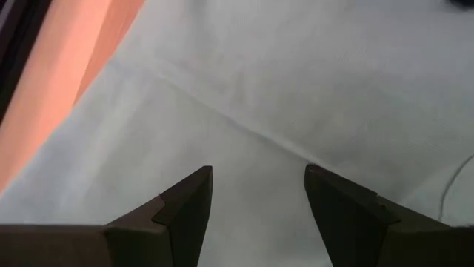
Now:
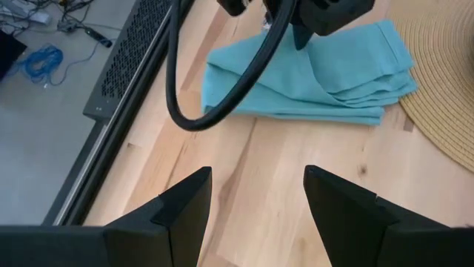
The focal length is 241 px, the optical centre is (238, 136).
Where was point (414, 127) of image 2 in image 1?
out of view
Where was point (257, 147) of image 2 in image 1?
out of view
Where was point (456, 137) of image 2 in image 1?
out of view
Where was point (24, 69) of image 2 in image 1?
out of view
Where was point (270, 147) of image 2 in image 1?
out of view
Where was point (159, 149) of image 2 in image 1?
out of view
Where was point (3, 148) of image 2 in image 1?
out of view
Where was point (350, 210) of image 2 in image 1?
on the gripper
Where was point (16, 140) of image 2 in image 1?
out of view
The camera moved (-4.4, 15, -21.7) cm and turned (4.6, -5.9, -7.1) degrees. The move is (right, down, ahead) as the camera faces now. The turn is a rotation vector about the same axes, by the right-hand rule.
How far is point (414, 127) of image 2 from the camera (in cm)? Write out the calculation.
Match in image 1: out of view, so can't triangulate
Estimated depth ≈ 26.8 cm
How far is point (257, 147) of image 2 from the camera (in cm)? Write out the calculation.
Match in image 1: out of view, so can't triangulate
Estimated depth ≈ 30.7 cm
